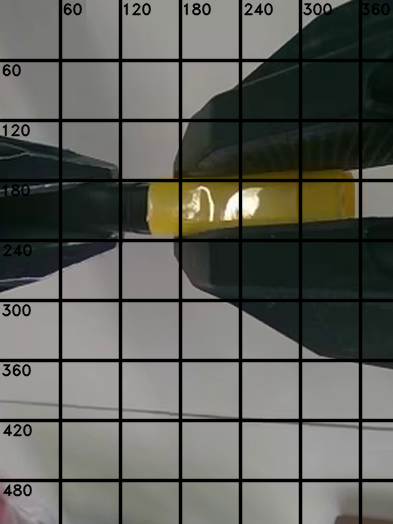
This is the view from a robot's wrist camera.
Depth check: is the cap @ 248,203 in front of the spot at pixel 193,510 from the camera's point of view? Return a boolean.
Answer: true
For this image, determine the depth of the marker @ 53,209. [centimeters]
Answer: 11.0 centimetres
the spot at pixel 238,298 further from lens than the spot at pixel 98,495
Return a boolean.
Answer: false
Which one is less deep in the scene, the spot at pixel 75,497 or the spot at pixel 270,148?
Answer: the spot at pixel 270,148
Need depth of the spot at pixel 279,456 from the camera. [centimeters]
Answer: 28.0 centimetres
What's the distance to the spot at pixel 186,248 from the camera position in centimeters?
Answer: 9.1 centimetres
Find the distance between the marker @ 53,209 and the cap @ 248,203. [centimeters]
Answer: 4.1 centimetres
